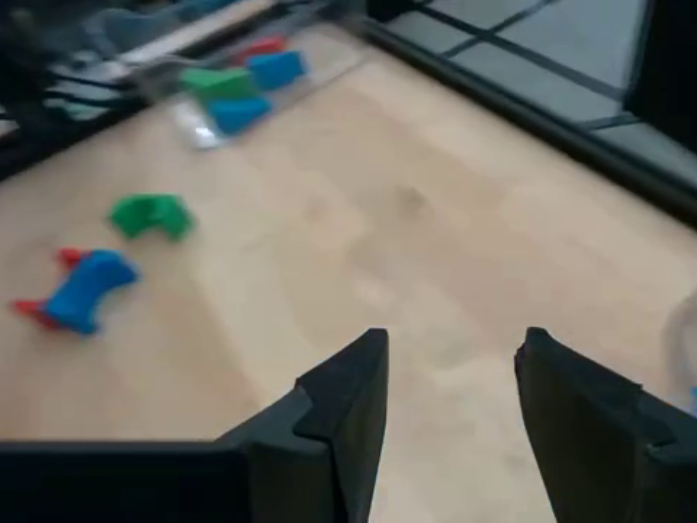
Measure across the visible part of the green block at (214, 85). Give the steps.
Actual size ≈ 7.5 cm
Endpoints: (183, 85), (256, 85)
Size in pixels = 256 - 183 = 73 px
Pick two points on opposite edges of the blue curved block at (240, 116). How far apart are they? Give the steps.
Actual size ≈ 5.0 cm
Endpoints: (214, 119), (264, 115)
Size in pixels = √((264 - 214)² + (119 - 115)²) = 50 px
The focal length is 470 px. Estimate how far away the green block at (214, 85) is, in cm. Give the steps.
Depth = focal length · actual size / size in pixels = 470 · 7.5 / 73 = 48.3 cm
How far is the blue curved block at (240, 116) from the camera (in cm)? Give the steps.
Depth = focal length · actual size / size in pixels = 470 · 5.0 / 50 = 47.0 cm
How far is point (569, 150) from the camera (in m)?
0.382
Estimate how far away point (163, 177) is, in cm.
47.6
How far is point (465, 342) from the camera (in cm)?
30.2
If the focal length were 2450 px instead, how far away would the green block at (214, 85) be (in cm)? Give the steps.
Depth = focal length · actual size / size in pixels = 2450 · 7.5 / 73 = 251.7 cm
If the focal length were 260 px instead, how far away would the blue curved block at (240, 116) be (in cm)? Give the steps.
Depth = focal length · actual size / size in pixels = 260 · 5.0 / 50 = 26.0 cm
